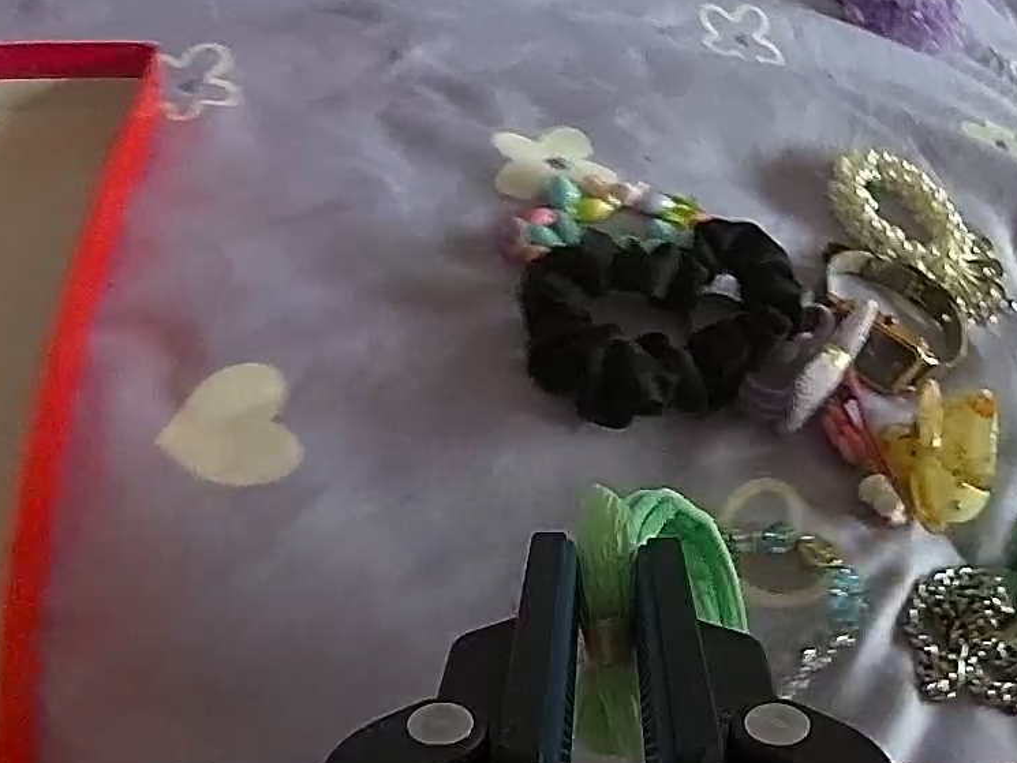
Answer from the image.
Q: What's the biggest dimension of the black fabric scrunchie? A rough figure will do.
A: 82 mm
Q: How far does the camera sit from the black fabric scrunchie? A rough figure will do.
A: 219 mm
